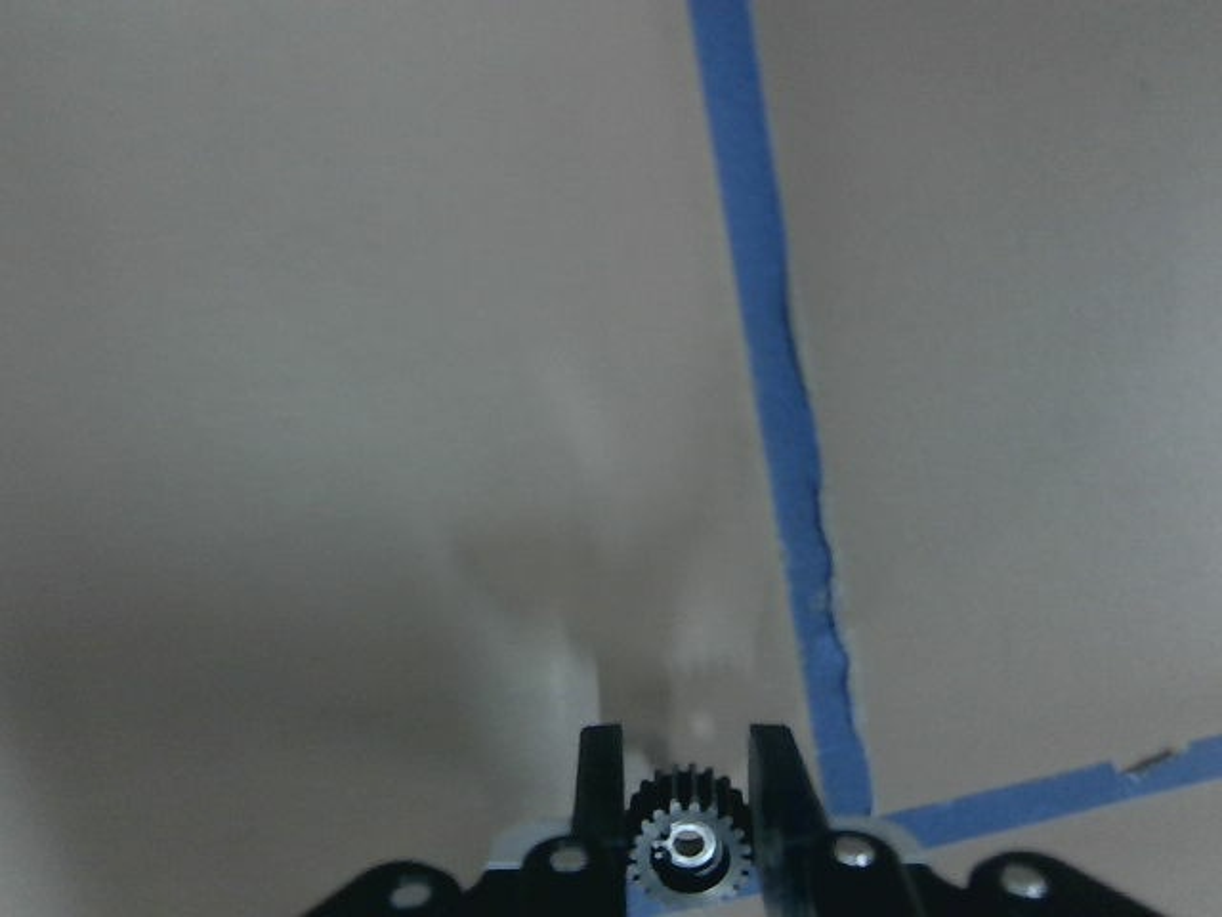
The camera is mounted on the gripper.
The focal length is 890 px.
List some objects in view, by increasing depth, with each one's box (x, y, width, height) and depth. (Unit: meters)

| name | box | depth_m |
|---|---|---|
| blue tape | [689, 0, 184, 816] | 0.144 |
| blue tape | [886, 736, 336, 110] | 0.179 |

